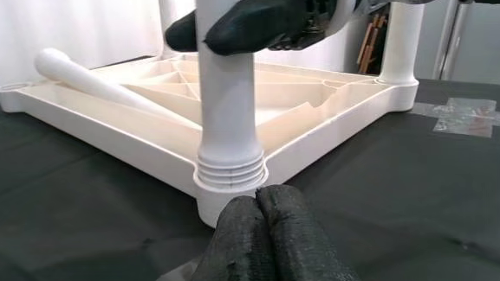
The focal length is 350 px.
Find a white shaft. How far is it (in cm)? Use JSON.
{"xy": [405, 17], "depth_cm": 43.0}
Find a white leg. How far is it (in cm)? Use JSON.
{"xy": [230, 168], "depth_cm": 23.5}
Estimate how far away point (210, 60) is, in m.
0.211
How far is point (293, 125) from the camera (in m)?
0.351
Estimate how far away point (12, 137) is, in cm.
44.4
